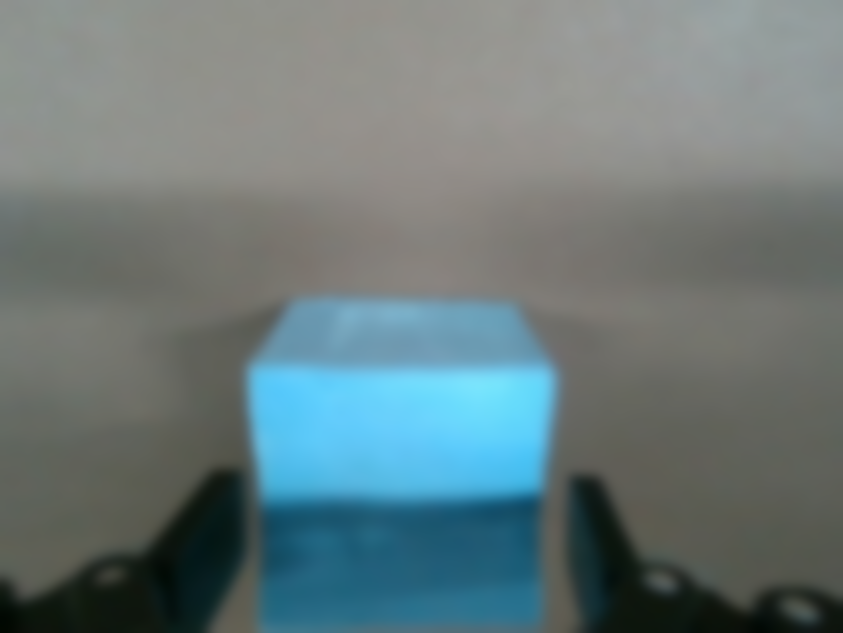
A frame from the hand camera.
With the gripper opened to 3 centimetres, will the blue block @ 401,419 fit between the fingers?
No
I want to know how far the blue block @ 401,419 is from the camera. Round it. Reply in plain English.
Roughly 14 centimetres from the viewpoint.
